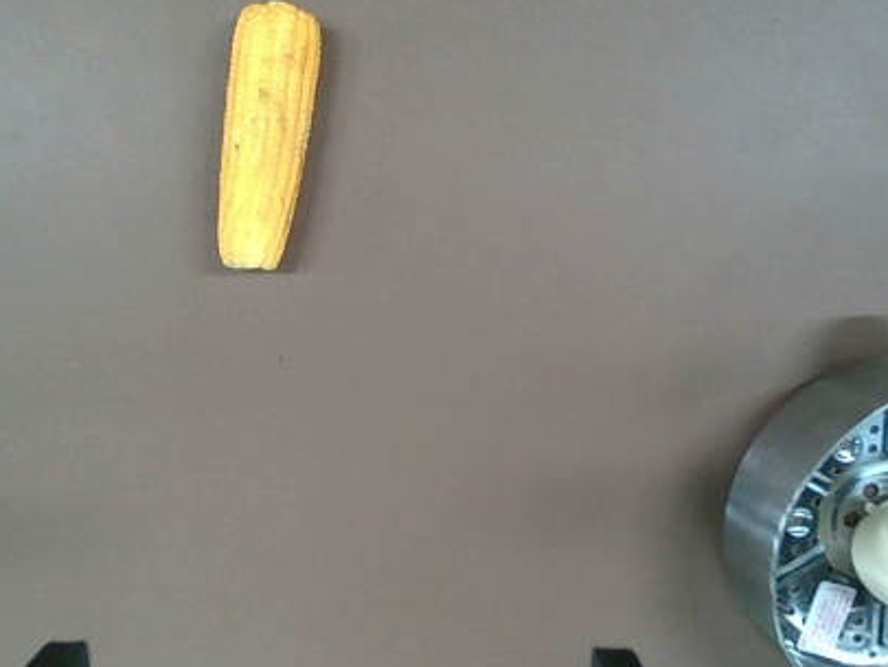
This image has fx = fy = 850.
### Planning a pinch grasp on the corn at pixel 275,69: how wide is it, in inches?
2 inches.

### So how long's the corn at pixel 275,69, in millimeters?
153 millimeters.

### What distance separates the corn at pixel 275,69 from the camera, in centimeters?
48 centimeters.

